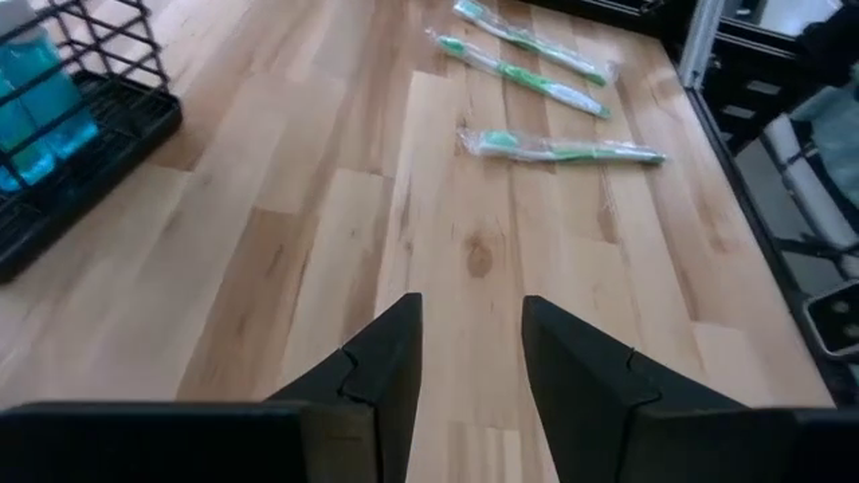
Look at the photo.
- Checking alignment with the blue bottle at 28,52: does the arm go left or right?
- Left.
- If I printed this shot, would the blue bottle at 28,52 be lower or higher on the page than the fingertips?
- Higher.
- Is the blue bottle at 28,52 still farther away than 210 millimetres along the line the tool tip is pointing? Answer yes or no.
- No.
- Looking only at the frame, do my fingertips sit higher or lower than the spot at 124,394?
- Higher.
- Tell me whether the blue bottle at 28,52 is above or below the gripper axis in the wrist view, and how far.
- Up: 72 millimetres.
